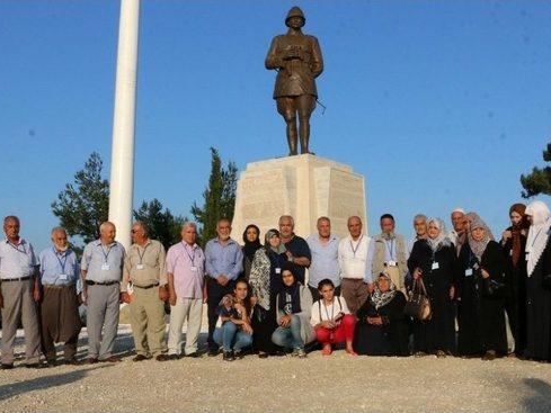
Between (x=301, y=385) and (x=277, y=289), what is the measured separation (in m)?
2.63

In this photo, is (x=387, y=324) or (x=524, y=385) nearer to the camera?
(x=524, y=385)

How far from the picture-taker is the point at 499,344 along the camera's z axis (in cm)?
830

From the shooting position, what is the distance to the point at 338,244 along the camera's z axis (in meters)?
9.29

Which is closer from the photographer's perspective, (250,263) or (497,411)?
(497,411)

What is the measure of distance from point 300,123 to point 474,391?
770 cm

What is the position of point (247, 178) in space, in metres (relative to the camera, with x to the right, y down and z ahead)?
(-0.50, -0.50, 13.07)

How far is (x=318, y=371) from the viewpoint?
716 centimetres

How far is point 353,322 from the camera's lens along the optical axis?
8875 millimetres

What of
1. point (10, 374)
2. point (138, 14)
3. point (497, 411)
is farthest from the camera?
point (138, 14)

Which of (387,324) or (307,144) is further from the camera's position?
(307,144)

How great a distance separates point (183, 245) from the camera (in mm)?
9041

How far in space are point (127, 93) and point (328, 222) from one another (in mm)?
8788

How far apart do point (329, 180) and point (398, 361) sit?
16.4 feet

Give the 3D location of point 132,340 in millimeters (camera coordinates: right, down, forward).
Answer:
(-2348, 2200, 12215)

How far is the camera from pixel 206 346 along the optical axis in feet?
35.7

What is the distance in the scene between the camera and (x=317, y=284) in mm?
9223

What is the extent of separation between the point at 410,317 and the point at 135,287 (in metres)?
3.30

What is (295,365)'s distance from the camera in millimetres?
7748

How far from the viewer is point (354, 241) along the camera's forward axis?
361 inches

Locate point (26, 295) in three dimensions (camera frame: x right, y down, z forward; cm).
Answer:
(-277, 99, 829)

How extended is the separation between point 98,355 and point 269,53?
6473 mm

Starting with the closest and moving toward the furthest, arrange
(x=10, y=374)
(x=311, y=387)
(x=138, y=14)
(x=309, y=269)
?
1. (x=311, y=387)
2. (x=10, y=374)
3. (x=309, y=269)
4. (x=138, y=14)
